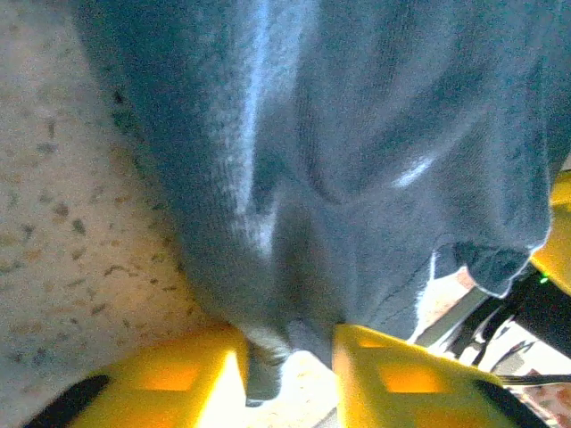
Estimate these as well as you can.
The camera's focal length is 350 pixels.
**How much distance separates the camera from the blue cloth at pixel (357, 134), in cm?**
About 8.2 centimeters.

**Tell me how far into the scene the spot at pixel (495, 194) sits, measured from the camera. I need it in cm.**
About 11.9 centimeters.

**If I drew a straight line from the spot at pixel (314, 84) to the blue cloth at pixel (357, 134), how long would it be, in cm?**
About 1.9 centimeters.

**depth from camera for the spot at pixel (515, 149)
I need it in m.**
About 0.118 meters.

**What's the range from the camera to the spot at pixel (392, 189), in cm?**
About 9.8 centimeters.

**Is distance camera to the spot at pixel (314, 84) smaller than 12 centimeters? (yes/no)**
Yes.

